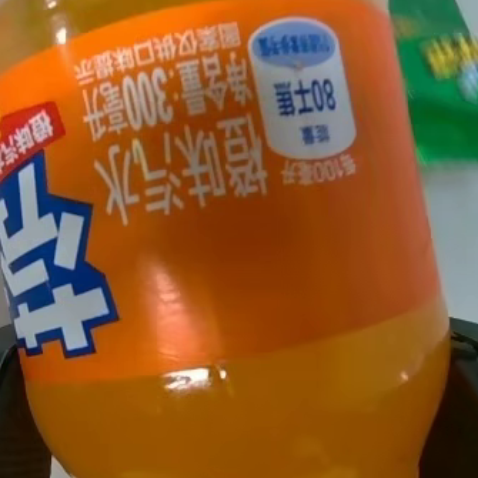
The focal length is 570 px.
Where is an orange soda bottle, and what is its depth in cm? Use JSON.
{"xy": [207, 270], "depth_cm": 6.0}
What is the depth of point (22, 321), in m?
0.070
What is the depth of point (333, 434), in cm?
6.2
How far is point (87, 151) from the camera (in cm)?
6.1
